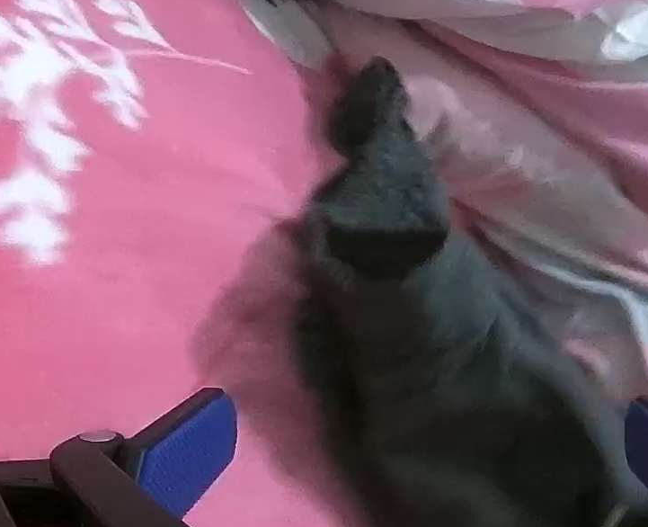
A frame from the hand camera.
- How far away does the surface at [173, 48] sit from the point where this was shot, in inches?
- The depth is 12.0 in.
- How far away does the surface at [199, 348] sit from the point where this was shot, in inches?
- The depth is 8.2 in.
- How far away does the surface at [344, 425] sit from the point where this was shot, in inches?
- The depth is 9.6 in.
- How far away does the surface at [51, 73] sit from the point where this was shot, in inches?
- The depth is 8.5 in.
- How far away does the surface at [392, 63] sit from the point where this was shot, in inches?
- The depth is 17.8 in.
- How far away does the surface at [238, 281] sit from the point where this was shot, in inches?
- The depth is 9.7 in.
